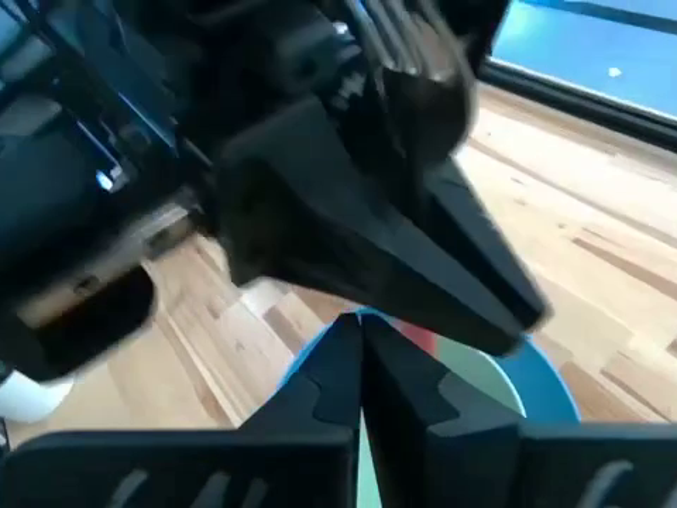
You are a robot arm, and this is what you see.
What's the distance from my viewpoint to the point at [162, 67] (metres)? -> 0.12 m.
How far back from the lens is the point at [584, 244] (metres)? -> 0.44 m.
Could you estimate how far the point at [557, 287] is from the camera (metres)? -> 0.43 m.
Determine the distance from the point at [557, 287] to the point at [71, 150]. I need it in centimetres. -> 42 cm.
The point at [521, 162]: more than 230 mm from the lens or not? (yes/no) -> Yes.
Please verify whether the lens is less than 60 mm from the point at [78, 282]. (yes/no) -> No.
